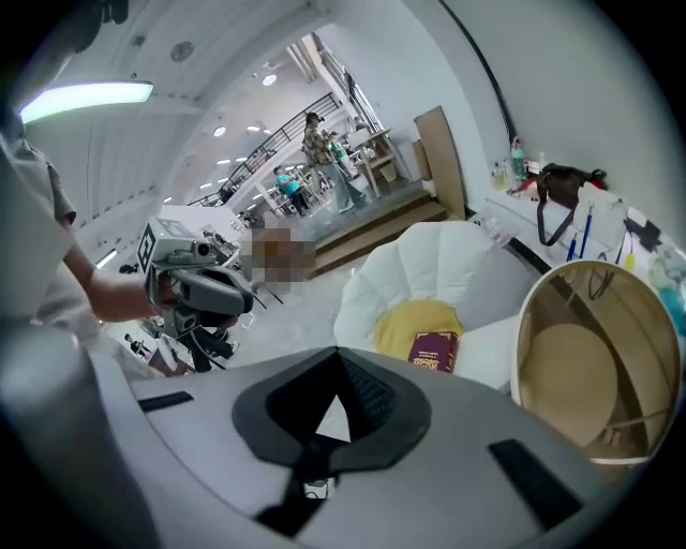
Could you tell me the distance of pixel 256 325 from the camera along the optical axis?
1928 millimetres

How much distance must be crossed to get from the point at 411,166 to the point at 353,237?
127.3cm

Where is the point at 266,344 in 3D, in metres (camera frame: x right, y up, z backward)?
(-0.775, -0.808, -1.567)

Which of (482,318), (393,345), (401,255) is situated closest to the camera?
(482,318)

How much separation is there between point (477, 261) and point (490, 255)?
0.185 ft

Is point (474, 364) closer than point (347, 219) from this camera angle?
Yes

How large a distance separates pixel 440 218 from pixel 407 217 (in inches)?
14.40

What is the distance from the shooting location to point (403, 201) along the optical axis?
1.88 metres

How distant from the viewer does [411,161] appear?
1842 millimetres

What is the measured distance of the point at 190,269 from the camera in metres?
0.17

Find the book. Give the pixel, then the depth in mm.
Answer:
[433,351], 498 mm

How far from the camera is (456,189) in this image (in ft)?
4.07

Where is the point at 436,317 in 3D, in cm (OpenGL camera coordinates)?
(43.8, -21.8, -64.7)

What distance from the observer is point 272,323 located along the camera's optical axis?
1791 mm

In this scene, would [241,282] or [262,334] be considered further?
[262,334]

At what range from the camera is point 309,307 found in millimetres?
1663

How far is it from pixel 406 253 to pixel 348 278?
92.7cm

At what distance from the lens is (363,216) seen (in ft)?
7.03
